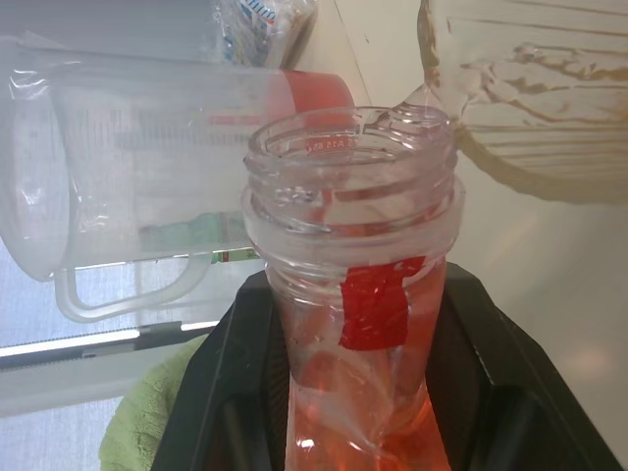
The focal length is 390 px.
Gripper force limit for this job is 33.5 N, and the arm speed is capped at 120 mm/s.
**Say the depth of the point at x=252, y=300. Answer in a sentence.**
In camera coordinates, the point at x=252, y=300 has a depth of 2.8 inches.

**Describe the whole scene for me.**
A clear, open-topped bottle with an orange-red lower part stands between two black gripper fingers. To the left, a clear plastic container with a handle lies on its side near a green cloth and a crinkled plastic packet. A clear piece with a yellowish edge is at the upper right, over a pale surface.

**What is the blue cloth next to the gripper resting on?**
The cloth next to the gripper is green, not blue.

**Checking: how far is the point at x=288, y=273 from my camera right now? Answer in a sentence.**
In this image, the depth of the point at x=288, y=273 is roughly 2.6 inches.

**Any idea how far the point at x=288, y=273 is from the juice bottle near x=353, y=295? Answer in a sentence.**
In the real scene, the point at x=288, y=273 and the juice bottle near x=353, y=295 are separated by 0.5 inches, point to point.

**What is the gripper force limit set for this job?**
The gripper force limit is 33.5 N.

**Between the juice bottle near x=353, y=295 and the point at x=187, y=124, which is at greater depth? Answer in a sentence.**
When the juice bottle near x=353, y=295 and the point at x=187, y=124 are compared by camera distance, the farther is the point at x=187, y=124.

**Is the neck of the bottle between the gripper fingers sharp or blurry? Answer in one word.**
Sharp

